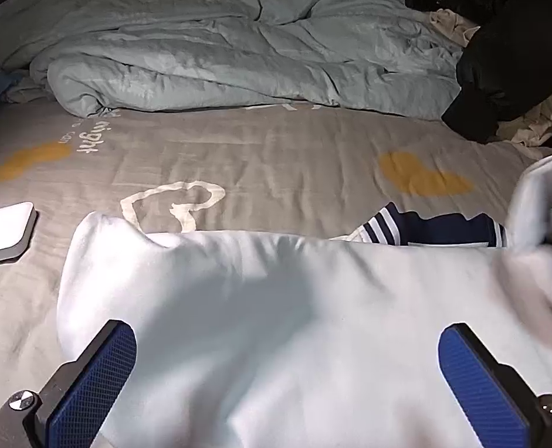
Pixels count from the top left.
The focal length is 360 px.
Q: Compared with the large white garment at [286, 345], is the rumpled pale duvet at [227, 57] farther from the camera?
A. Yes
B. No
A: A
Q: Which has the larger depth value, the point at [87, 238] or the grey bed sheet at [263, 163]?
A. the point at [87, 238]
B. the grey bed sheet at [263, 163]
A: B
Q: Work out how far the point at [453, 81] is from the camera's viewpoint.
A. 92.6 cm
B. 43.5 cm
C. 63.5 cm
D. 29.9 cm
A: C
